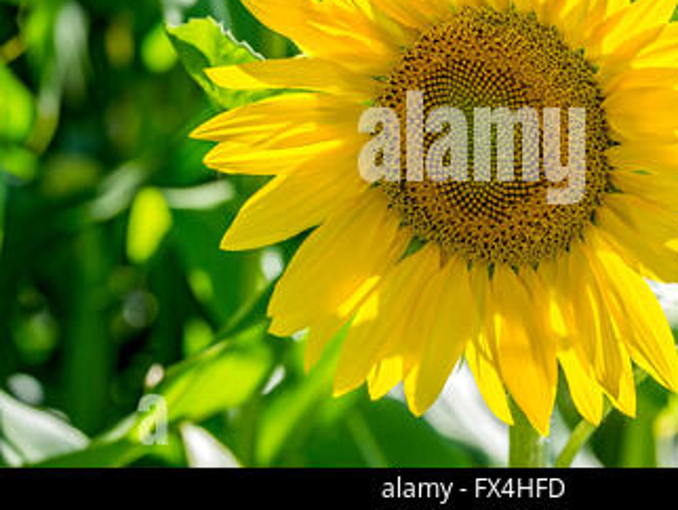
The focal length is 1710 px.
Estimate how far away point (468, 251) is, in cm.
56.1
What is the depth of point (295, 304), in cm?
54.9
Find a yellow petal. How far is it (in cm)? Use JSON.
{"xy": [300, 76], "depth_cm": 53.6}
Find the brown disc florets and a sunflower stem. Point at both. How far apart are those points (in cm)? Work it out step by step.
Brown disc florets: pixel (512, 85), depth ~ 53.5 cm
Sunflower stem: pixel (525, 443), depth ~ 56.7 cm
Gap in the image plane ~ 11.7 cm
Depth gap = 56.7 - 53.5 = 3.2 cm
Total distance = sqrt(gap in the image plane**2 + depth gap**2) = sqrt(11.7**2 + 3.2**2) = 12.1 cm
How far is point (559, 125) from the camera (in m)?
0.534
